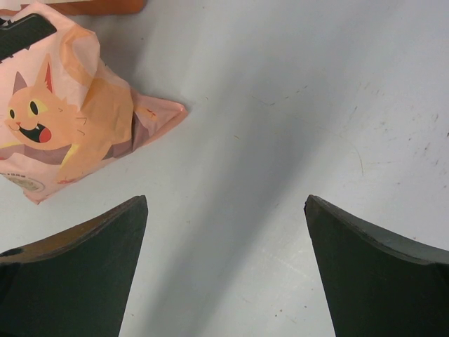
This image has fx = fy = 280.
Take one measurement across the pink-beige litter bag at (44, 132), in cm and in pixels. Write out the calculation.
True size ≈ 17.0 cm
Endpoints: (7, 179), (102, 62)
Size in the image = √((102 - 7)² + (179 - 62)²) = 151 px
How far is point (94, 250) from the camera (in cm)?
9.2
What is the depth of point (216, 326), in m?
0.354
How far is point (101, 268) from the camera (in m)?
0.097
